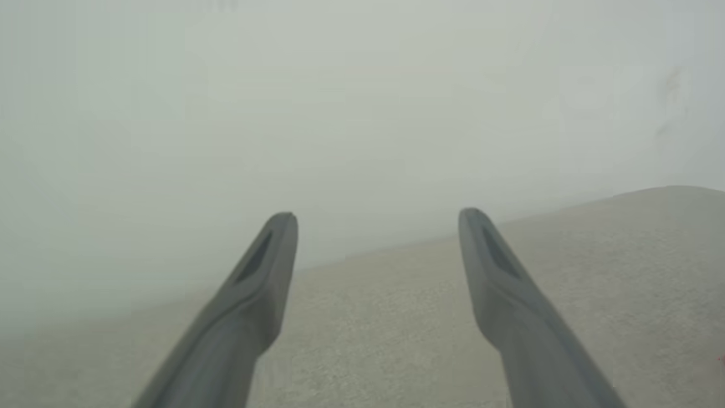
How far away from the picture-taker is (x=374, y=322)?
1.106ft

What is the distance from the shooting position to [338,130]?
53.6 cm

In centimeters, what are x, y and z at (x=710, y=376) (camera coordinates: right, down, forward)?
(23.4, 11.7, 25.5)

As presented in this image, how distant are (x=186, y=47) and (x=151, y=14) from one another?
4.3cm

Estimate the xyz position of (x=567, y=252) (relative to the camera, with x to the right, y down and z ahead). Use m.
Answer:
(0.209, 0.049, 0.404)

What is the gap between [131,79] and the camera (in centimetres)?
45.2

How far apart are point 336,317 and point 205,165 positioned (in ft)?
0.881

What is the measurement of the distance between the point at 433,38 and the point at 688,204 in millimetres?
386

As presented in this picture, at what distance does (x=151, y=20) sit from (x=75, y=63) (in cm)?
8.7

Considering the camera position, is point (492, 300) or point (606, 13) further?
point (606, 13)

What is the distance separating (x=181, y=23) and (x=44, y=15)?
12.3 cm

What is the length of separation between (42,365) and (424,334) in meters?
0.300

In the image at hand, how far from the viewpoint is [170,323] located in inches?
14.57

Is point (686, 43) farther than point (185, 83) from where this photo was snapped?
Yes

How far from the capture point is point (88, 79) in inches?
17.32

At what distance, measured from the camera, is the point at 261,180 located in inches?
20.98

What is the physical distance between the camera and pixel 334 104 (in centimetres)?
52.2

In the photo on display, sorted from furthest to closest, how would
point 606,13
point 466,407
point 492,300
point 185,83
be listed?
1. point 606,13
2. point 185,83
3. point 466,407
4. point 492,300

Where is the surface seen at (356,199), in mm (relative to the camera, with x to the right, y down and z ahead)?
(-8, -8, 583)

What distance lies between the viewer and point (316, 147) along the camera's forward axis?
1.759 ft

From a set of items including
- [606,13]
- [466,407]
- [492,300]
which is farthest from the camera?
[606,13]

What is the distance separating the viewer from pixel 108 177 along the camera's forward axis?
1.582 feet
